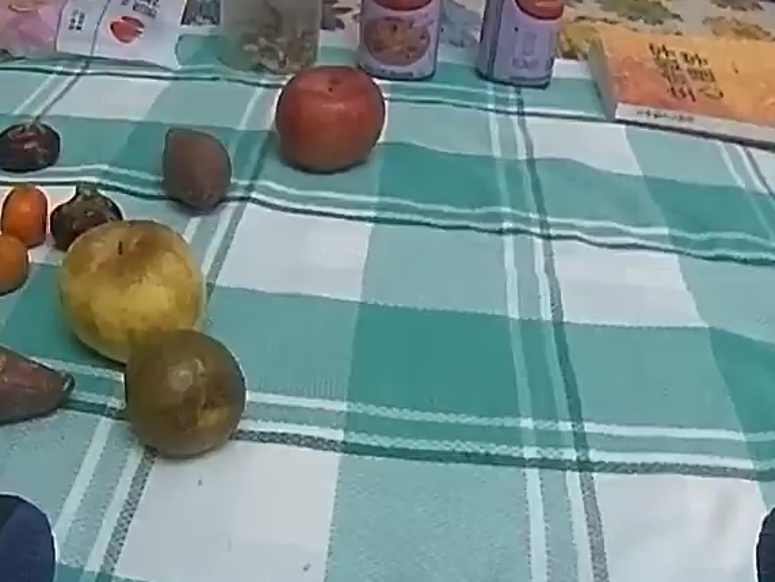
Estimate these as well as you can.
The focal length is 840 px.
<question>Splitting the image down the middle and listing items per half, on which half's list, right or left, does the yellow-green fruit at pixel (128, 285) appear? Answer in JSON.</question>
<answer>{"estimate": "left"}</answer>
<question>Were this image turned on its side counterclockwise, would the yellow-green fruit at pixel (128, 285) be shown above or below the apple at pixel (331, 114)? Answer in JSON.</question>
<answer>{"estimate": "below"}</answer>
